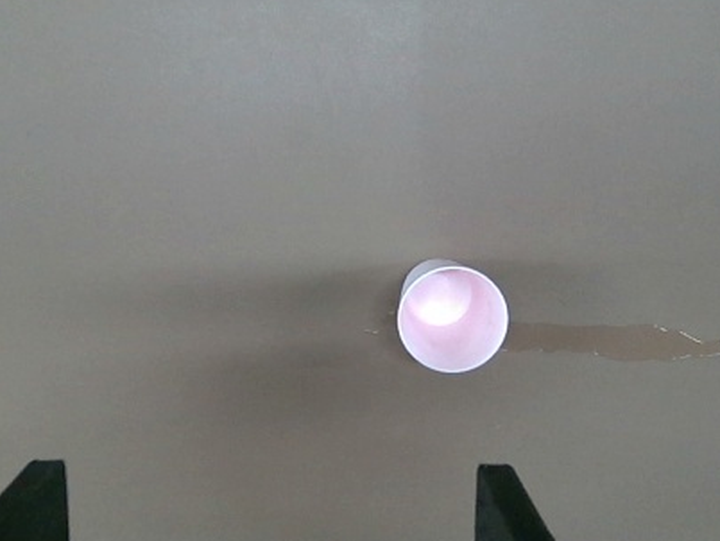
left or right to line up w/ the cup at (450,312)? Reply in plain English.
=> With respect to the fingers, the cup at (450,312) is located on the right.
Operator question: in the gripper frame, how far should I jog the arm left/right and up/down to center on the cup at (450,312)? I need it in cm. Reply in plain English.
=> Aligning the claw with the cup at (450,312) in the gripper's own frame takes 11.5 cm right and 4.9 cm down.
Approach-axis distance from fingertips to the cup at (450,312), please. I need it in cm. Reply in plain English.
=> Along the gripper's pointing direction, the cup at (450,312) lies ahead of the fingertips by 39.3 cm.
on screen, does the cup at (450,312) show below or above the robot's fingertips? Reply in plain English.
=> In the picture, the cup at (450,312) is above the robot's fingertips.
